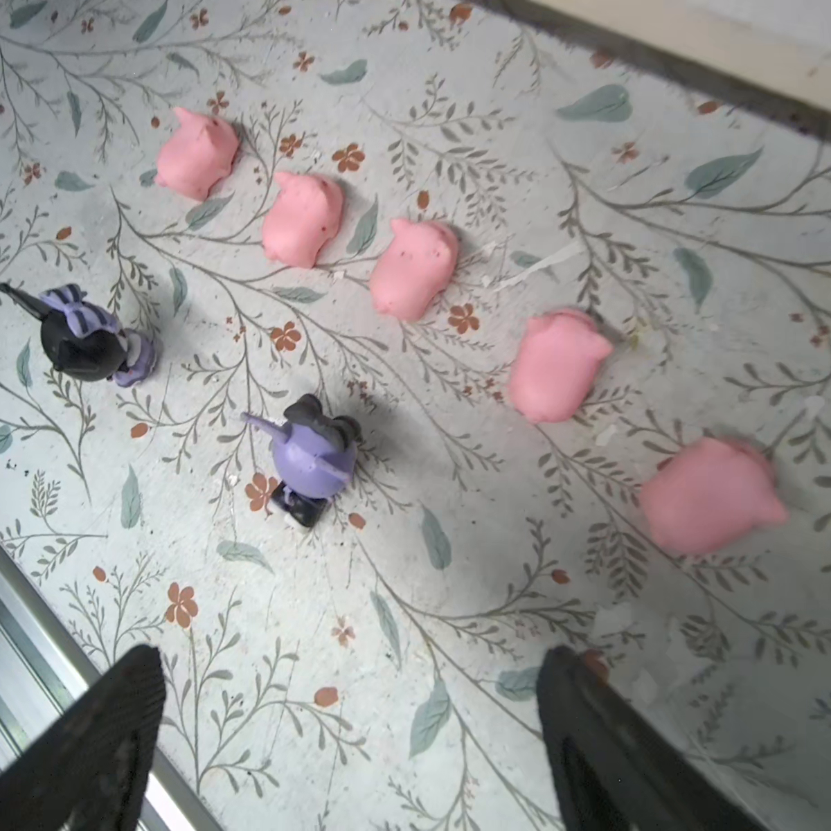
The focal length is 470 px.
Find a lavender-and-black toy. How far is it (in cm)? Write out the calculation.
Pixel: (91, 350)
Edge pixels: (51, 361), (93, 304)
Apparent size = sqrt((93 - 51)^2 + (361 - 304)^2) = 71 px
Real size: about 2.9 cm
Distance = focal length * real size / apparent size = 470 * 2.9 / 71 = 19.2 cm
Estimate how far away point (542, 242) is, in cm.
21.5
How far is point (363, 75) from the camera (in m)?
0.254
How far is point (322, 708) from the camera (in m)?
0.201
